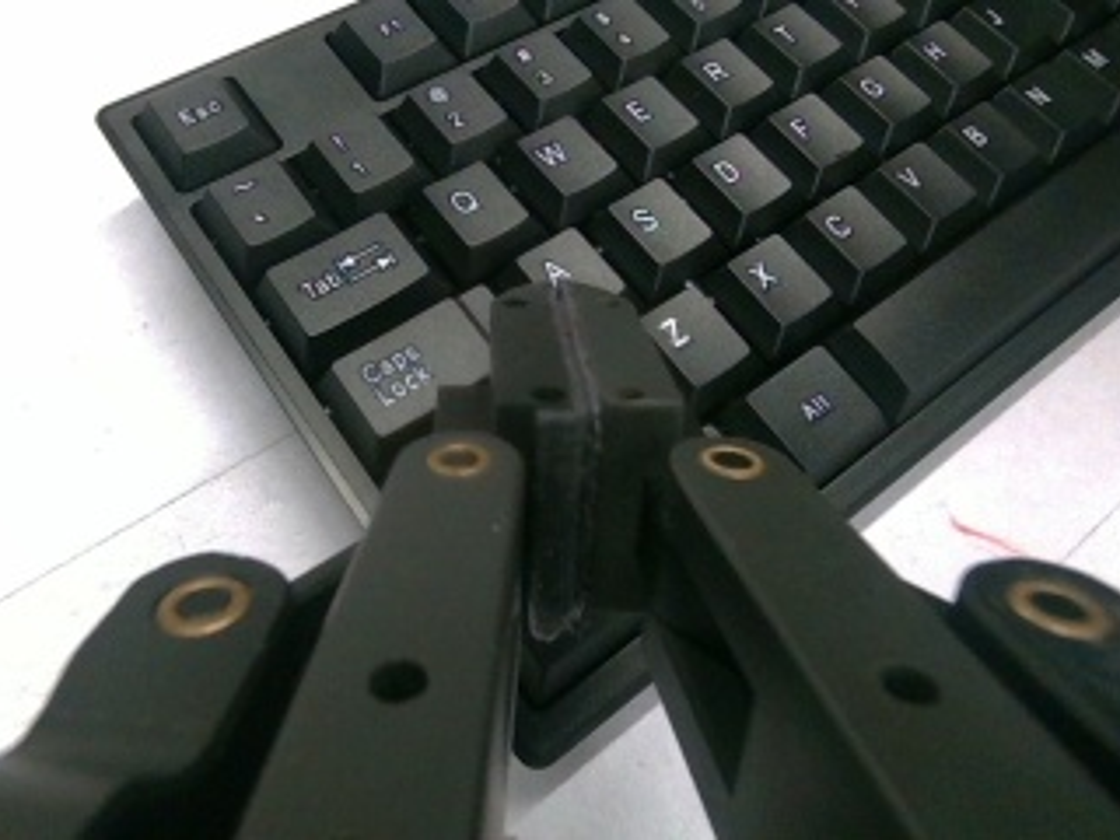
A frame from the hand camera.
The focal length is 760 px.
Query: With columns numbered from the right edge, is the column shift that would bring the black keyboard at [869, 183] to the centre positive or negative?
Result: Positive
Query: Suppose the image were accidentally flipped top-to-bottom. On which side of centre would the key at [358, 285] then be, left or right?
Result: Left
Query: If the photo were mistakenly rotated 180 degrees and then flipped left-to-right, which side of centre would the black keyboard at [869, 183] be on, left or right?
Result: Right
